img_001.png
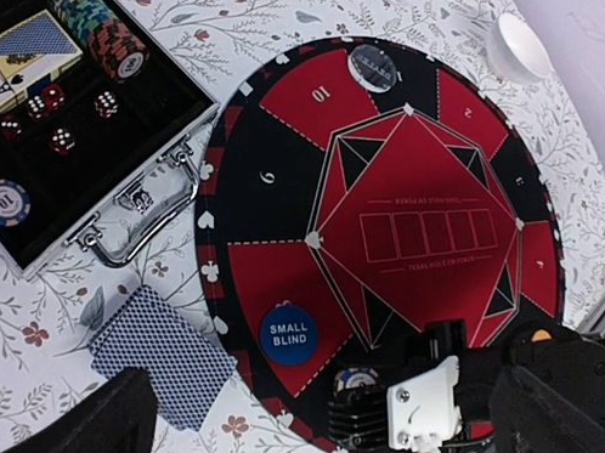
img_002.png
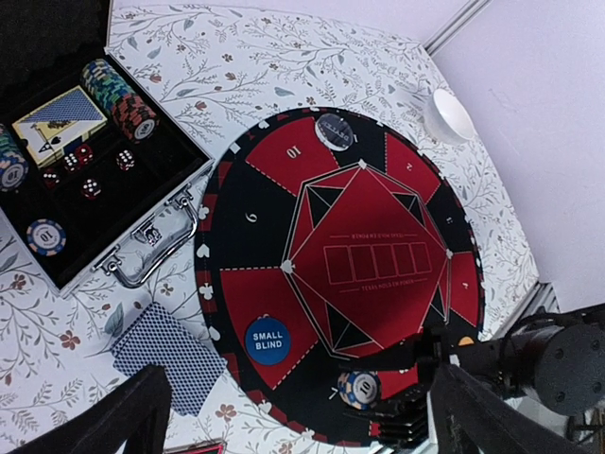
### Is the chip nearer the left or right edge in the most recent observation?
left

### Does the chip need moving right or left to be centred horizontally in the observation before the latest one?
right

